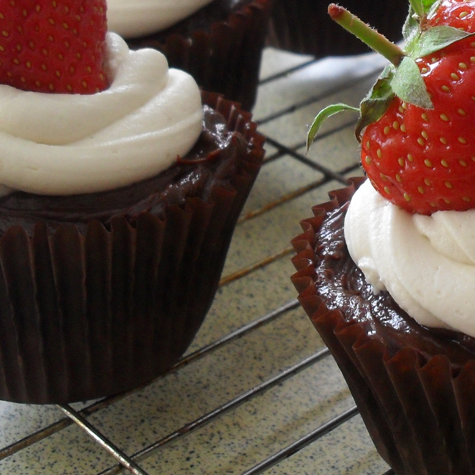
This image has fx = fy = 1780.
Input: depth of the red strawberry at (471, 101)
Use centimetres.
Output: 25
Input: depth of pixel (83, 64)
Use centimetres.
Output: 30
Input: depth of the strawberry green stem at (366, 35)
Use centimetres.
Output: 26
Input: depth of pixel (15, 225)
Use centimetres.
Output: 28
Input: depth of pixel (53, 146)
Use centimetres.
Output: 29
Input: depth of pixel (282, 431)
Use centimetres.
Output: 31
